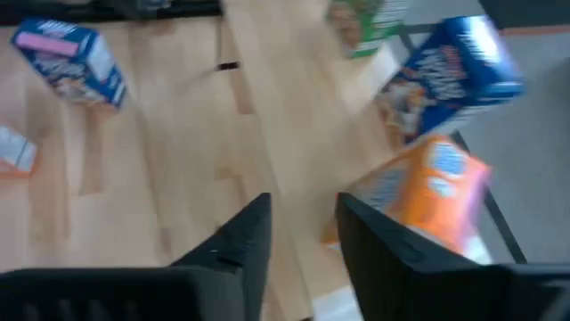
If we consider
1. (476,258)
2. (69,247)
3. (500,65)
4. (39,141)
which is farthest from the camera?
(39,141)

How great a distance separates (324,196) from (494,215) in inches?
63.20

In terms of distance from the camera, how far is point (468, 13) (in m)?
2.02

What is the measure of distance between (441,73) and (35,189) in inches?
18.55

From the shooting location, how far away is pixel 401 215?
15.8cm

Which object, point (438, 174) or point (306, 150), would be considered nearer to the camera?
point (438, 174)

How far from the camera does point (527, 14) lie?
2.15 meters

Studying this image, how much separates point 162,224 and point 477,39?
386 mm

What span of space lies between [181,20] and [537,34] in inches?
106.19

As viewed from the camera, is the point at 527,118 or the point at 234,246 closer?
the point at 234,246

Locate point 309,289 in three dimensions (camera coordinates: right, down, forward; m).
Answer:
(0.022, 0.112, 0.247)

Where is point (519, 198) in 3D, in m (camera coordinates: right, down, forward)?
(1.273, 0.213, 1.540)

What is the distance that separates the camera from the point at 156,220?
37.6 centimetres

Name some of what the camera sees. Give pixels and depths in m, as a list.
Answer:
- orange box (436,196): 0.159 m

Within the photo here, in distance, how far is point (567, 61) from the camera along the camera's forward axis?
81.17 inches

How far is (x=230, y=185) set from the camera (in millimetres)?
413

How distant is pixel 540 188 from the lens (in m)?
1.59

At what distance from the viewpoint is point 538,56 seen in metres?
2.02
